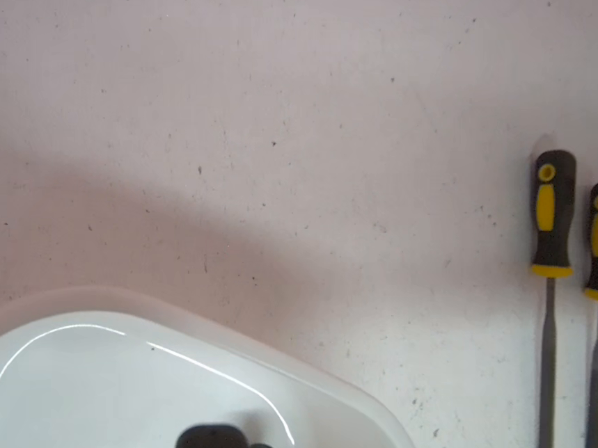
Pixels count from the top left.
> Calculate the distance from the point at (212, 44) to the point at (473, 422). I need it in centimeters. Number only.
21.7
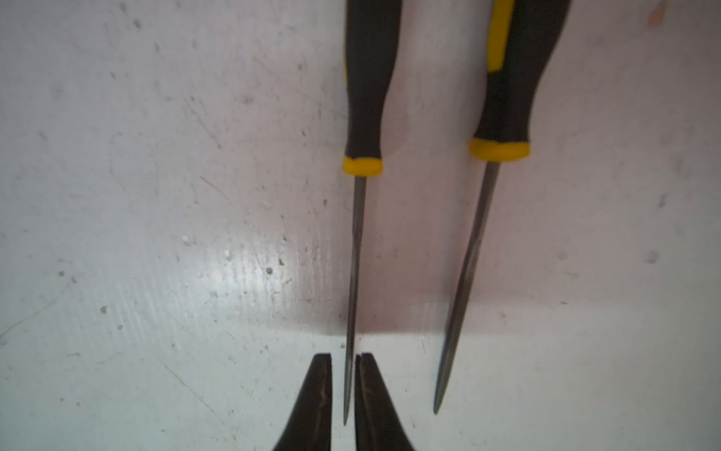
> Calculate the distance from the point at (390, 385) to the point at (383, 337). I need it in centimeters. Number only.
2.7
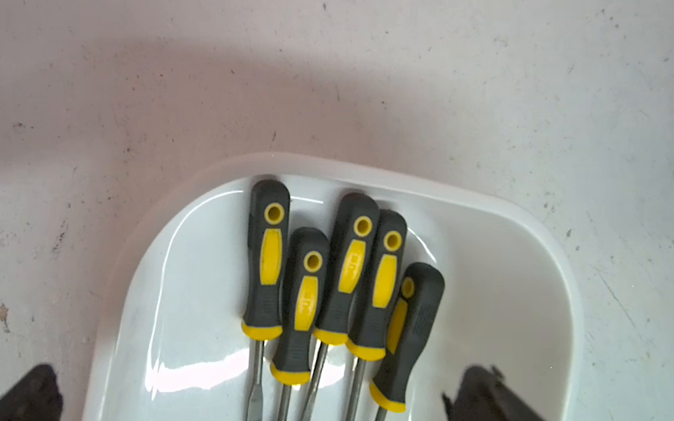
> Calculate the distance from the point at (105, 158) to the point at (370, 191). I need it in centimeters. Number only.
11.6
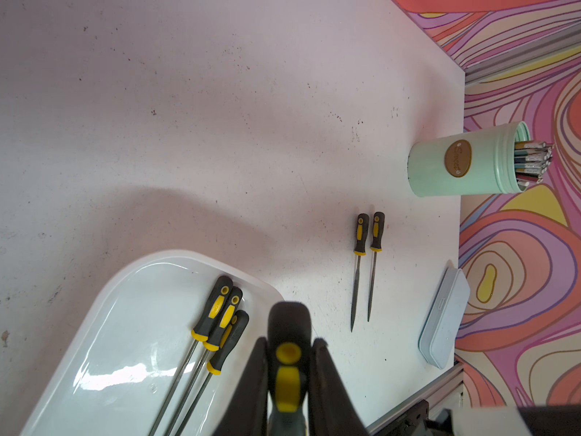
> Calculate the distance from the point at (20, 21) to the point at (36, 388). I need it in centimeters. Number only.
25.3
